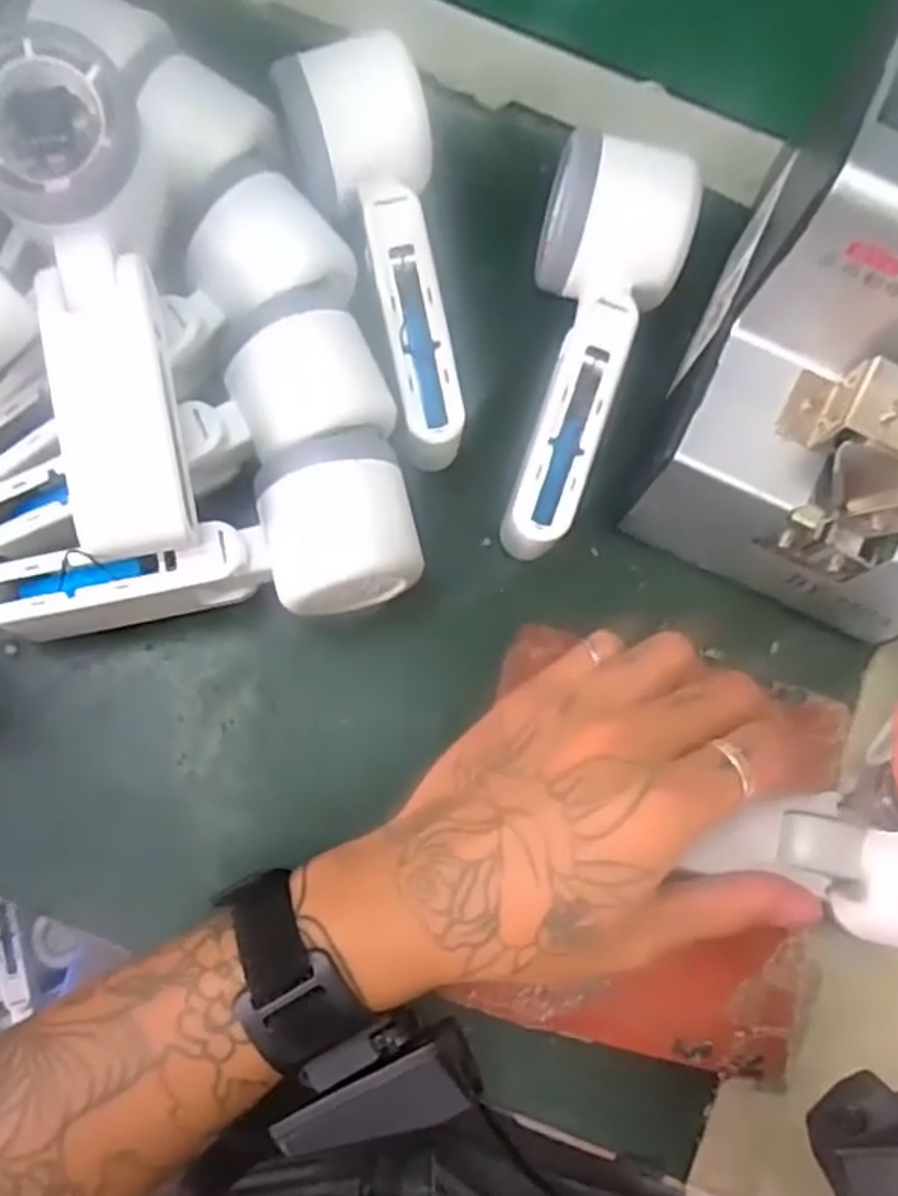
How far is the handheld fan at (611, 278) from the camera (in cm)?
35.1
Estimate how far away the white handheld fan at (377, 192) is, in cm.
34.9
